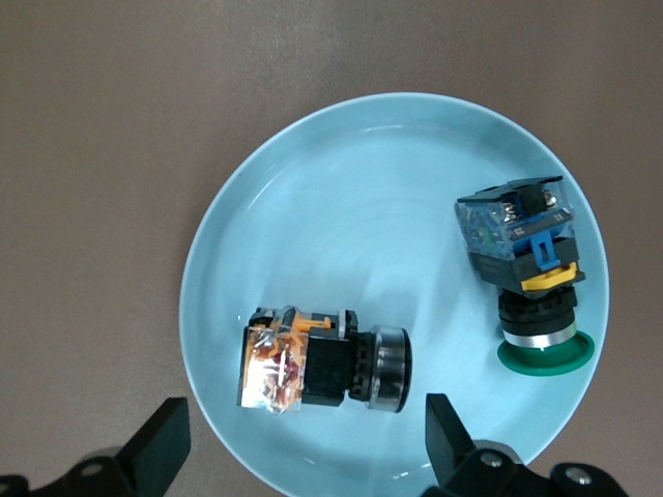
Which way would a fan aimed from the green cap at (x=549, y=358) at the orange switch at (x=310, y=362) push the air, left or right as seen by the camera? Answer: left
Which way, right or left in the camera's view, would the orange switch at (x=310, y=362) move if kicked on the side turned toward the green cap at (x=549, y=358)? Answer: left
